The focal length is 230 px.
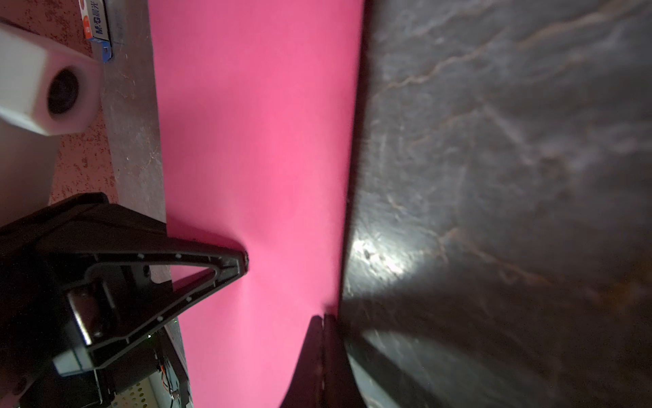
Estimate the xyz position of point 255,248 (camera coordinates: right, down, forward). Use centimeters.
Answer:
(-3.4, 2.3, 11.6)

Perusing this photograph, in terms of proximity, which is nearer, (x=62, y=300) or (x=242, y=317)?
(x=62, y=300)

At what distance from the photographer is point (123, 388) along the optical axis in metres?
0.324

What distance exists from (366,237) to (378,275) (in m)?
0.012

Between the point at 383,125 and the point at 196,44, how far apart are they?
8.9 centimetres

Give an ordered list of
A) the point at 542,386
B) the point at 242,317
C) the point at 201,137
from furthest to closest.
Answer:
the point at 242,317 → the point at 201,137 → the point at 542,386

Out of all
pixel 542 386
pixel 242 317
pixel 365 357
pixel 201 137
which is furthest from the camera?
pixel 242 317

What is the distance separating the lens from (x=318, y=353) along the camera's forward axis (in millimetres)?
72

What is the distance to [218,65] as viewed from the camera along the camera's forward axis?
9.6 centimetres

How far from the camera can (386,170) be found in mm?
68

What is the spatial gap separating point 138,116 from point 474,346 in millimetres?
338

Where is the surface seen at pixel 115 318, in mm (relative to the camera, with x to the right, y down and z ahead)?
(-101, 54, 112)

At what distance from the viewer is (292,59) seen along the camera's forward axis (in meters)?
0.076

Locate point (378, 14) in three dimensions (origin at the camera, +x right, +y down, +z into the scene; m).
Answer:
(0.015, -0.046, 0.061)

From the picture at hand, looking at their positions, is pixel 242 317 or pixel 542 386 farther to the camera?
pixel 242 317

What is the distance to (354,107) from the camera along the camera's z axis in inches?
2.74

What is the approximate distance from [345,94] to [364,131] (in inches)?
0.46

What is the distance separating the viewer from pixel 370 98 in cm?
6.7

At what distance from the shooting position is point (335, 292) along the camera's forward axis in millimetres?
89

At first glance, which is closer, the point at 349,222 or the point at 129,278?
the point at 349,222

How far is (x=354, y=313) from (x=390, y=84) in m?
0.074

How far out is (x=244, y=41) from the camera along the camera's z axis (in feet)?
0.283
